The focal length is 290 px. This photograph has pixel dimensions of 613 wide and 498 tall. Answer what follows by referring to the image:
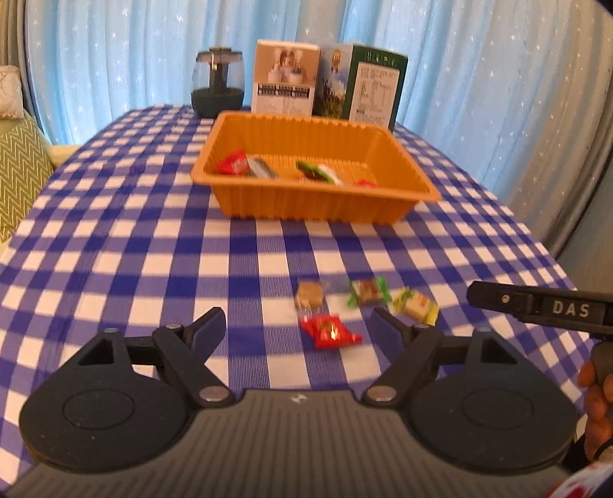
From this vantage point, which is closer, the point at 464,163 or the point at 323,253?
the point at 323,253

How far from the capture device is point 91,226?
0.900 feet

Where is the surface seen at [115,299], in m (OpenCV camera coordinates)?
(-0.162, 0.050, 0.212)

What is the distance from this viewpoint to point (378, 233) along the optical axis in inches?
13.08

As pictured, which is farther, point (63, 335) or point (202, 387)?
point (63, 335)

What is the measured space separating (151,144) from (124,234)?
0.256 metres

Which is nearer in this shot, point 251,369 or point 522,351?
point 251,369

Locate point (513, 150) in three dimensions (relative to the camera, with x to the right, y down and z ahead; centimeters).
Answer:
(84.1, -35.9, 83.5)

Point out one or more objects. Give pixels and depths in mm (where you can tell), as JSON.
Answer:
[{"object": "dark glass jar", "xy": [217, 86]}, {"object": "green cushion", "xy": [19, 172]}, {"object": "green box", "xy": [364, 86], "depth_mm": 489}, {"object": "white box", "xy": [286, 79], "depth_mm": 532}, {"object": "green-ended candy", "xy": [368, 291], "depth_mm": 243}, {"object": "red candy", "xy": [330, 331], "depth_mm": 198}]

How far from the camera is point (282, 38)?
2.468 feet

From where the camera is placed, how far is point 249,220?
1.048ft

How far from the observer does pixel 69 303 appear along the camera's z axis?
195mm

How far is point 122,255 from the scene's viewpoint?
0.825 feet

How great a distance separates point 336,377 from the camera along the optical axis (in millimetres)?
192

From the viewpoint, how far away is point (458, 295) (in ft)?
0.878

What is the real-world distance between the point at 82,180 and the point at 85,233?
0.151 meters

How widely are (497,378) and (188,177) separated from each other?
40.2 centimetres

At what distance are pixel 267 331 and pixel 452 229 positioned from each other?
0.979 feet
